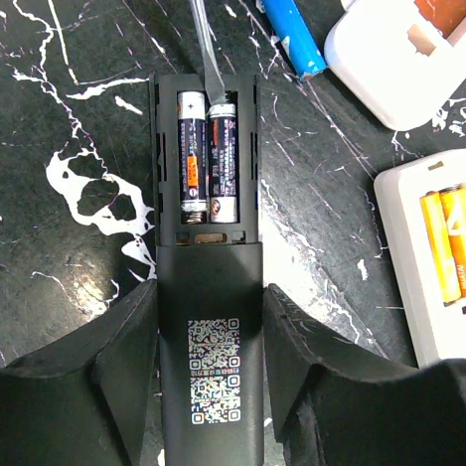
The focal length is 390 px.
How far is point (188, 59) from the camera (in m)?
0.143
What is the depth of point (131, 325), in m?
0.100
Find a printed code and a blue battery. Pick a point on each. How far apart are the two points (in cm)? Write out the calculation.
Printed code: at (214, 338), depth ≈ 13.4 cm
Blue battery: at (284, 15), depth ≈ 13.7 cm
Gap across the image ≈ 11.7 cm
Depth gap = 13.7 - 13.4 = 0.3 cm
Total distance = √(gap across the image² + depth gap²) = √(11.7² + 0.3²) = 11.7 cm
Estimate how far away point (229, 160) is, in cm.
13.4
